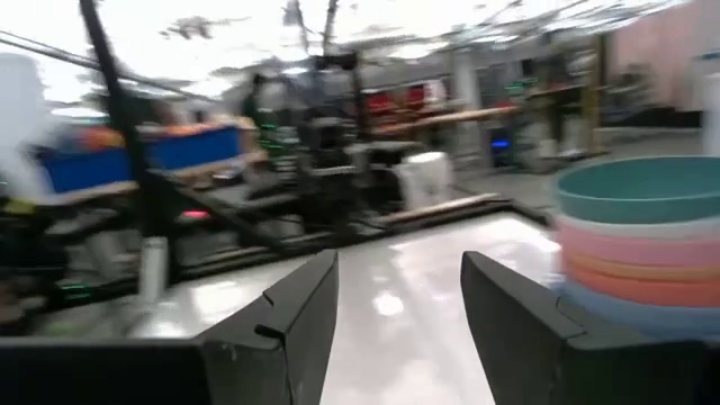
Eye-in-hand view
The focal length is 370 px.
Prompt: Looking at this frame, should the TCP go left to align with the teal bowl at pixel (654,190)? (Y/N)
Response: N

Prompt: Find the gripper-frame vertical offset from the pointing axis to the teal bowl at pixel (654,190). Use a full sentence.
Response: The TCP, moving up or down in the gripper frame to center on the teal bowl at pixel (654,190), needs to go 5.6 centimetres down.

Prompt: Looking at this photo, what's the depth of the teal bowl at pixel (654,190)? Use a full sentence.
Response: Measured from the camera, the teal bowl at pixel (654,190) is 35.3 centimetres away.

